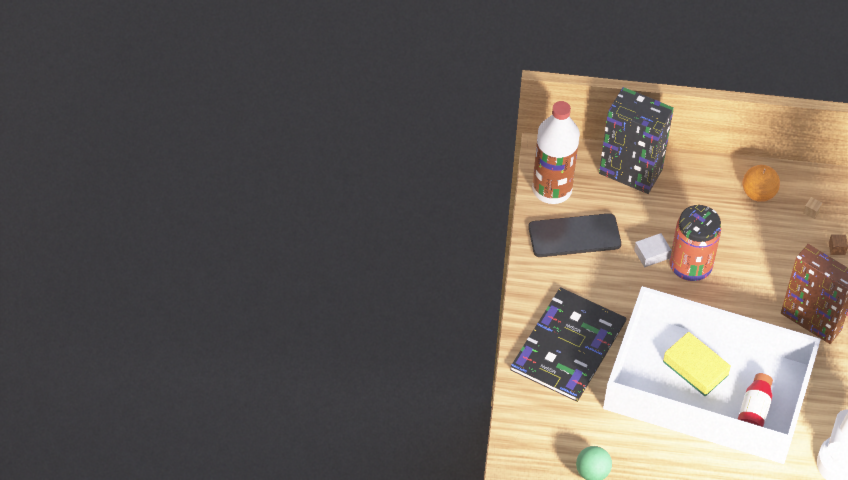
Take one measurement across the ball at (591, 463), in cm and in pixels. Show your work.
Physical size ≈ 5.5 cm
Endpoints: (576, 463), (611, 463)
Size in the image = 611 - 576 = 35 px
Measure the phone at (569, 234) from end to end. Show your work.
Physical size ≈ 14.9 cm
Endpoints: (531, 239), (618, 230)
Size in the image = sqrt((618 - 531)^2 + (239 - 230)^2) = 87 px
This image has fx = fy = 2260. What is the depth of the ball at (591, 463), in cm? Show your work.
Depth = focal length * physical size / size in the image = 2260 * 5.5 / 35 = 355.1 cm
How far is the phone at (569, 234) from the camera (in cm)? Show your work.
Depth = focal length * physical size / size in the image = 2260 * 14.9 / 87 = 387.1 cm
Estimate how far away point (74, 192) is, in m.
5.020
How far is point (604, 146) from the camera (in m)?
3.851
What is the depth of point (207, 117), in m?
5.152
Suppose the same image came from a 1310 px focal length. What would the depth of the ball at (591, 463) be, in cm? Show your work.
Depth = focal length * physical size / size in the image = 1310 * 5.5 / 35 = 205.9 cm
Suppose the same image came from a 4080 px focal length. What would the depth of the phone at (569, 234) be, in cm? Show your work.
Depth = focal length * physical size / size in the image = 4080 * 14.9 / 87 = 698.8 cm
